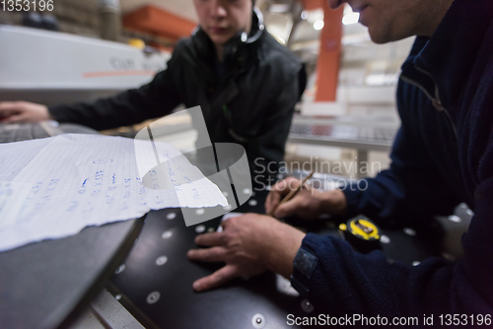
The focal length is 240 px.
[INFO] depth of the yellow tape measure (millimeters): 417
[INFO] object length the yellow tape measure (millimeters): 76
